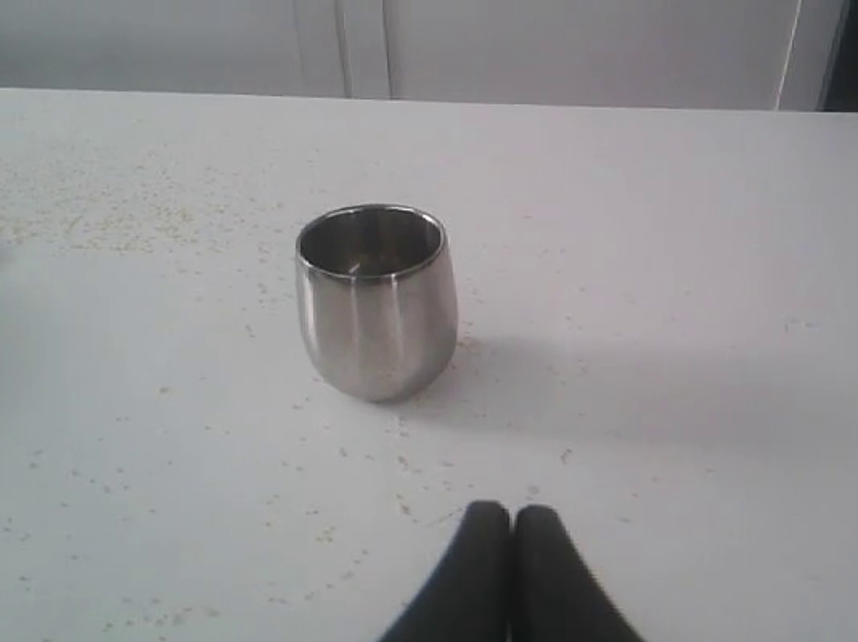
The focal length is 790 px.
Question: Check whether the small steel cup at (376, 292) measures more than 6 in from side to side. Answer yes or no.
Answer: No.

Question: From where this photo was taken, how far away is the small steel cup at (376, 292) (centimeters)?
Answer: About 34.9 cm.

